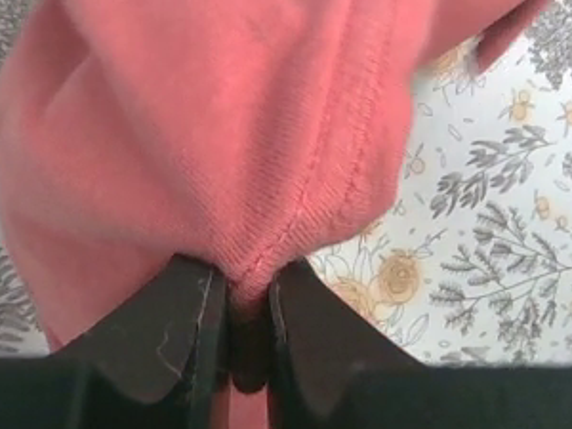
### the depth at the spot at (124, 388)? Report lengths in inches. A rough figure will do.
Roughly 3 inches from the viewpoint.

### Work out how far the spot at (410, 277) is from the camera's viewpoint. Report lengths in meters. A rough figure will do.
That's 0.42 meters.

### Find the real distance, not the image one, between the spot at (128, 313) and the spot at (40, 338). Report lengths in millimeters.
I'd say 253 millimeters.

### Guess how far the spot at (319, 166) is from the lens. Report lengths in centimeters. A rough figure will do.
Maybe 12 centimeters.

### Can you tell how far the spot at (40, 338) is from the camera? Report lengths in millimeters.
Close to 327 millimeters.

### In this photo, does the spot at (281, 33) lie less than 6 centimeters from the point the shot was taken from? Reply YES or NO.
NO

